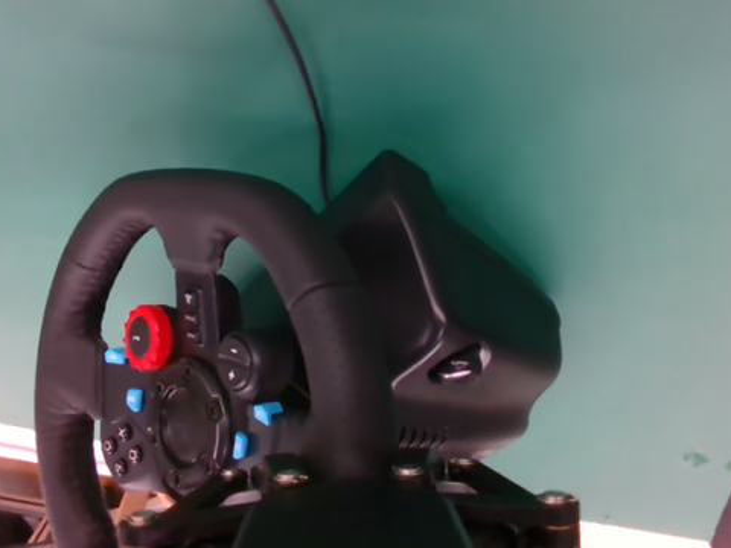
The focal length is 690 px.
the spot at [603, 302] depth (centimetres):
46
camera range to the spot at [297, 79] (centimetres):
41
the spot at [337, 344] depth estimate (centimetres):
23
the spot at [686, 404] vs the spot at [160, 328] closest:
spot at [160, 328]
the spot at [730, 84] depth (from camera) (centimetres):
37
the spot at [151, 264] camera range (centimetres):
51
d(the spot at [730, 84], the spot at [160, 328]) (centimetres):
32
